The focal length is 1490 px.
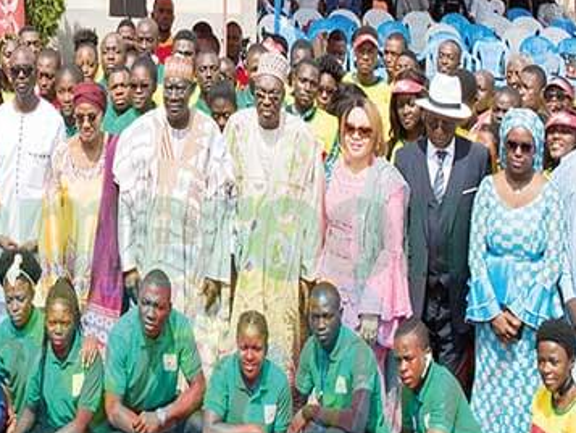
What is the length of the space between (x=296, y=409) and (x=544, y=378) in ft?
3.99

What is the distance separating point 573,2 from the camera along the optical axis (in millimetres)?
24172

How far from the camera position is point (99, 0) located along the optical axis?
16.9 metres

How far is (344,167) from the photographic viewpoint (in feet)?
22.4

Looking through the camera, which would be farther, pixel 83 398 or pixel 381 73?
pixel 381 73

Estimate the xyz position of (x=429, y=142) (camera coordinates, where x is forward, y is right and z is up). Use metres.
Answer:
(6.98, 0.66, 0.34)

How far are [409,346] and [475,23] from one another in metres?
11.2

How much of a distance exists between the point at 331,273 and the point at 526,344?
0.95 m

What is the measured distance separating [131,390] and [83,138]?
1.39 metres

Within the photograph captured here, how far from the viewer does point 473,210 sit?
6.62m

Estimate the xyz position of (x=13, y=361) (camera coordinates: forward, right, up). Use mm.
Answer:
(6558, -1216, -641)

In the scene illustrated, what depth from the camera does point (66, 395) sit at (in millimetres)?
6453

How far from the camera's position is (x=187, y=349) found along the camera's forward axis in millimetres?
6417

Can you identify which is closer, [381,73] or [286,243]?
[286,243]

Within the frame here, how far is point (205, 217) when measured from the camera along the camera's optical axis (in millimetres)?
6920

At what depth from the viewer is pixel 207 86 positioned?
30.2 feet

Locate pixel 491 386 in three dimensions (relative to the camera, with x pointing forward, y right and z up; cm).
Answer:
(657, 88, -74)

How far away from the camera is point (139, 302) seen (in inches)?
252

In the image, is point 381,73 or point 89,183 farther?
point 381,73

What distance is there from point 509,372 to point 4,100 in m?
3.45

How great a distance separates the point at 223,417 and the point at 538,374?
1.35 metres
